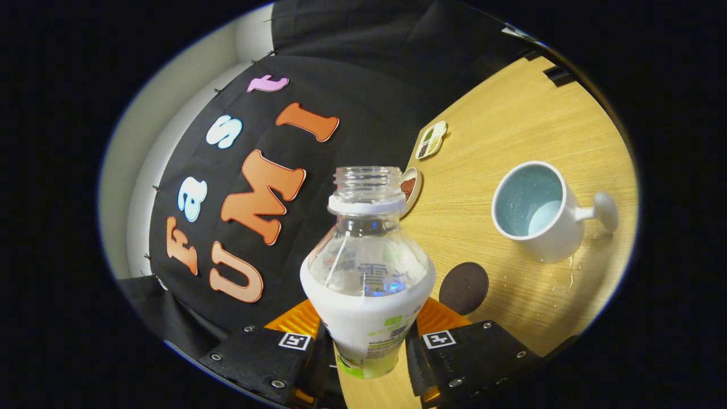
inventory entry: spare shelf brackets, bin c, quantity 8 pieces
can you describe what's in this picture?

a fisheye view of a gripper with orange fingers holding an open plastic bottle by a wooden table with a white mug and a dark round coaster on it, next to a black backdrop with colorful letters.

Where along the depth axis is pixel x=473, y=170, counting from the camera? Give it in mm. A rough figure will do. Answer in a sentence.

From the look of it, pixel x=473, y=170 is 379 mm from the camera.

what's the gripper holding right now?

a clear plastic bottle

How far does the camera sit from the dark round coaster at x=463, y=288? Give it in mm. A rough figure will do. Answer in a sentence.

Seen from the camera, the dark round coaster at x=463, y=288 lies at a depth of 260 mm.

distance from camera to the uncapped bottle at x=368, y=267? Give it in mm. A rough figure will do. Answer in a sentence.

From the lens, the uncapped bottle at x=368, y=267 is about 73 mm away.

How do pixel x=233, y=229 and the wooden counter at x=511, y=142 compare, which is closer to the camera? Answer in a sentence.

Looking at pixel x=233, y=229 and the wooden counter at x=511, y=142, what sits nearer the lens is the wooden counter at x=511, y=142.

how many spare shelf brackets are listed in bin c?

there are 8 pieces listed.

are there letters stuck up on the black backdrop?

yes, there are

